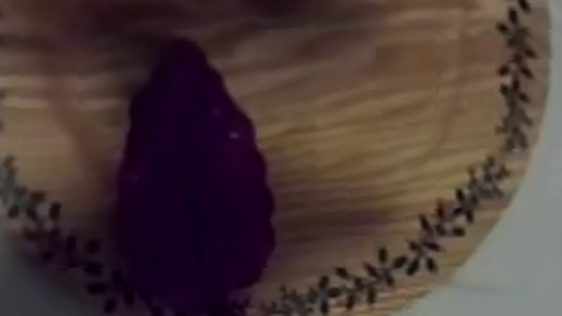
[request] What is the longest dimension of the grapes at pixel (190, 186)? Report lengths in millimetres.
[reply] 101 millimeters.
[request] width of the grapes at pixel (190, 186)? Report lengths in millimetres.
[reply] 64 millimeters.
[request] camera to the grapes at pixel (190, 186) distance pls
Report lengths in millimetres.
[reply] 269 millimeters.
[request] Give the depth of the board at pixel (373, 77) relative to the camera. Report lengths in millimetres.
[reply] 334 millimeters.
